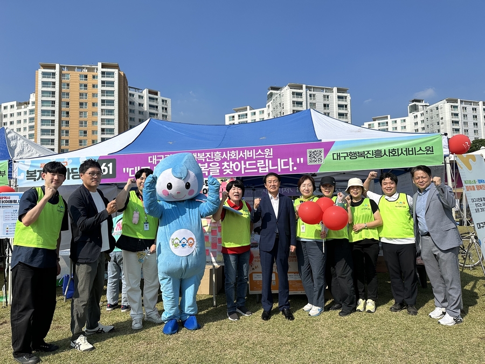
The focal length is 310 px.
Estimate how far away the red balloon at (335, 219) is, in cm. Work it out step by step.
Edges: (322, 218), (348, 218)
Actual size ~ 28.0 cm
Apparent size = 348 - 322 = 26 px
Depth = focal length * actual size / apparent size = 310 * 28.0 / 26 = 333.8 cm
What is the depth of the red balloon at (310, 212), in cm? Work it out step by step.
Edges: (297, 212), (323, 212)
Actual size ~ 27.5 cm
Apparent size = 323 - 297 = 26 px
Depth = focal length * actual size / apparent size = 310 * 27.5 / 26 = 327.9 cm
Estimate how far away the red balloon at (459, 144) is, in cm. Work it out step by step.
Edges: (448, 143), (471, 143)
Actual size ~ 30.4 cm
Apparent size = 471 - 448 = 23 px
Depth = focal length * actual size / apparent size = 310 * 30.4 / 23 = 409.7 cm
